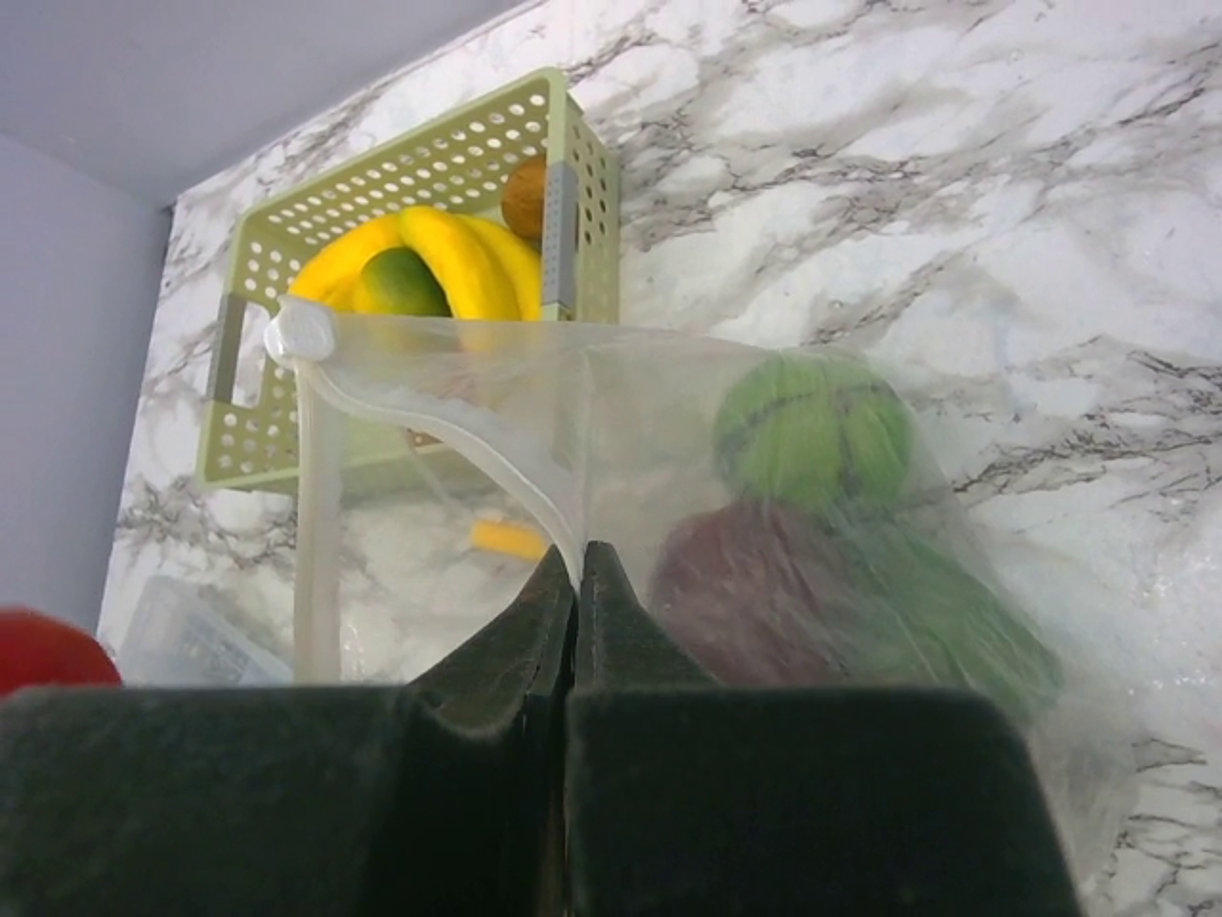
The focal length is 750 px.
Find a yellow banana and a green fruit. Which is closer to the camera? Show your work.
Yellow banana: at (472, 277), depth ≈ 42.2 cm
Green fruit: at (812, 434), depth ≈ 34.8 cm
Depths: 34.8 < 42.2
Closer to the camera: green fruit
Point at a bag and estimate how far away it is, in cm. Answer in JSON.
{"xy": [778, 514], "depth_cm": 33.5}
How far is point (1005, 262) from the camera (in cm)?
33.8
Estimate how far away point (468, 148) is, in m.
0.468
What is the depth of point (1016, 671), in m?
0.297
